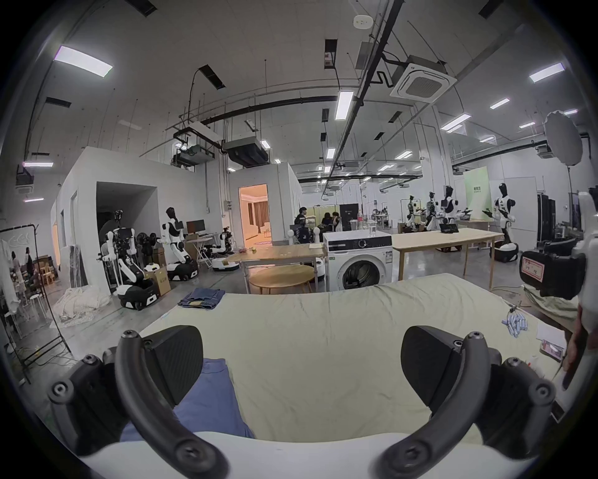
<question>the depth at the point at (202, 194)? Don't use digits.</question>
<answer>Five hundred sixty-eight centimetres.</answer>
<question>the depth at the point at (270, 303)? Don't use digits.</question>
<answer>One hundred three centimetres.</answer>
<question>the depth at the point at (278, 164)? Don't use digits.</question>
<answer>Six hundred twenty-seven centimetres.</answer>
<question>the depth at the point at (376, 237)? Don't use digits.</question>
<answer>One hundred forty-four centimetres.</answer>
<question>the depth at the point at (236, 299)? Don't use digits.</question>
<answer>One hundred eight centimetres.</answer>
